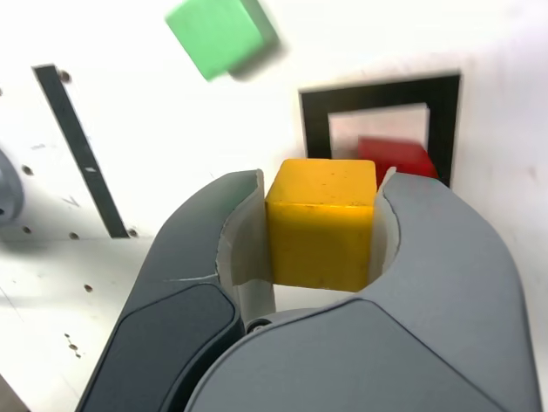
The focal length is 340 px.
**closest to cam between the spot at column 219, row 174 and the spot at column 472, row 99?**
The closer one is the spot at column 472, row 99.

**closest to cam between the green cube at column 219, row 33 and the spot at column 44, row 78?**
The closer one is the green cube at column 219, row 33.

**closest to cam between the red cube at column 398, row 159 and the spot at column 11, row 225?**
The closer one is the red cube at column 398, row 159.

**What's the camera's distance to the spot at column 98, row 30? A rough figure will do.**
Estimated at 22 cm.

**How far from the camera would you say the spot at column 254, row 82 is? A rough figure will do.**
The spot at column 254, row 82 sits about 22 cm away.

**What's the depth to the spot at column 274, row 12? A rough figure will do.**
Roughly 20 cm.

